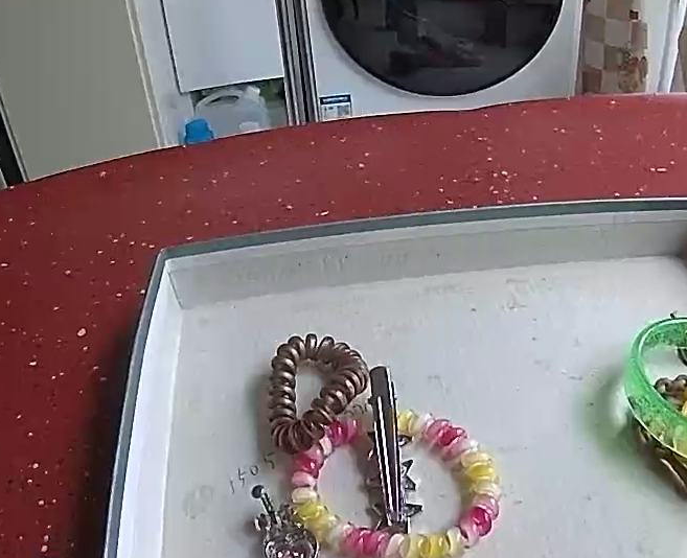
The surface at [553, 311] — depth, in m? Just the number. 0.285
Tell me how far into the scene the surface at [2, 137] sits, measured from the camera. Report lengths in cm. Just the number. 99.7
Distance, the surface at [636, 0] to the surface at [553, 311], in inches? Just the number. 52.0
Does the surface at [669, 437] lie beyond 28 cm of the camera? No
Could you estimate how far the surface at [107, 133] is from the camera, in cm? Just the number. 102.1
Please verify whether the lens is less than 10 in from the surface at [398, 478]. Yes
